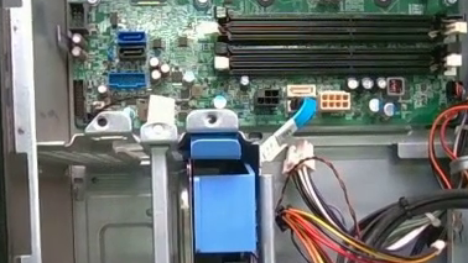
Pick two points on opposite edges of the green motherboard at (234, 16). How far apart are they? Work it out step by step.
Physical size ≈ 23.6 cm
Endpoints: (69, 16), (451, 16)
Apparent size = 451 − 69 = 382 px
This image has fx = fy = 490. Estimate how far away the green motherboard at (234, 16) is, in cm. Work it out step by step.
Distance = focal length × physical size / apparent size = 490 × 23.6 / 382 = 30.3 cm
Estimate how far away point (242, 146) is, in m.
0.17
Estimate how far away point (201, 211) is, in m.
0.17
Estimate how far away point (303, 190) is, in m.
0.30
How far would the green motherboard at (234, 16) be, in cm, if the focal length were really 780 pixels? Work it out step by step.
Distance = focal length × physical size / apparent size = 780 × 23.6 / 382 = 48.2 cm
